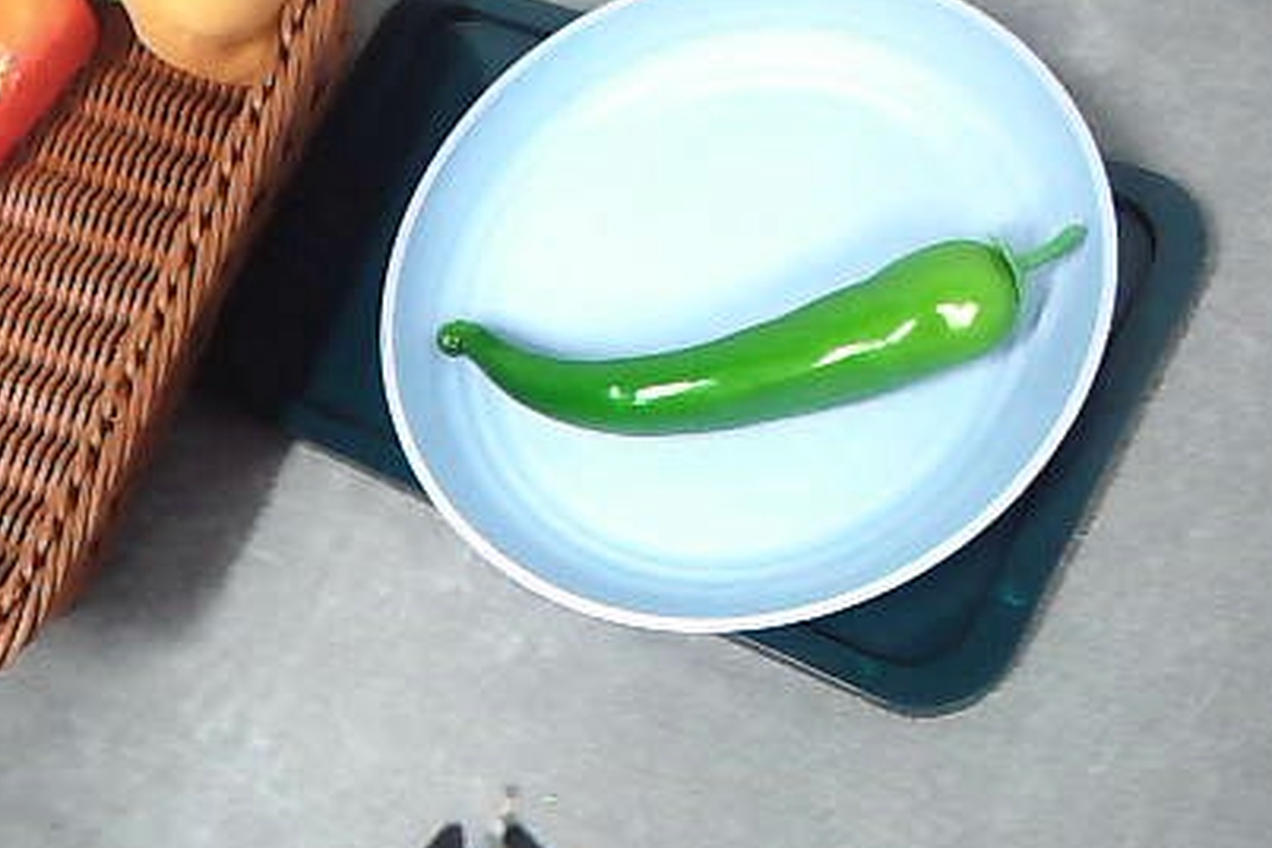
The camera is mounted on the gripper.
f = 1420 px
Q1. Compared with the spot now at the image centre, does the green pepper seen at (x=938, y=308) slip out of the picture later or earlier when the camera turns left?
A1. Earlier.

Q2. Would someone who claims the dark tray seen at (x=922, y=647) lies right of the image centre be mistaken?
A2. No.

